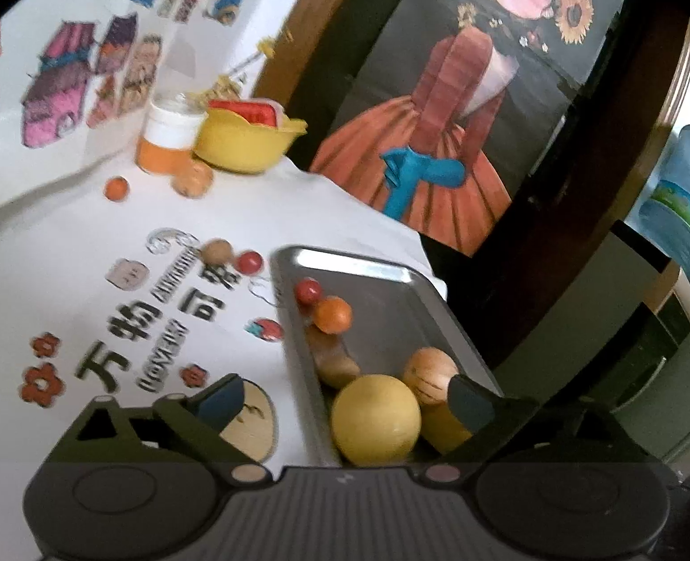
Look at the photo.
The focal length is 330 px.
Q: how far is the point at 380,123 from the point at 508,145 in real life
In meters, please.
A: Around 0.388 m.
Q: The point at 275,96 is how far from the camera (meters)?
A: Around 0.573 m.
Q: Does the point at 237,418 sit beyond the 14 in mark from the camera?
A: No.
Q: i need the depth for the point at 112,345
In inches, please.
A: Around 6.8 in.
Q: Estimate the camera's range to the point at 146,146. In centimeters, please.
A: Around 34.9 cm.
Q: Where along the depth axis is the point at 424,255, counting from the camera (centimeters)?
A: Around 57.8 cm.
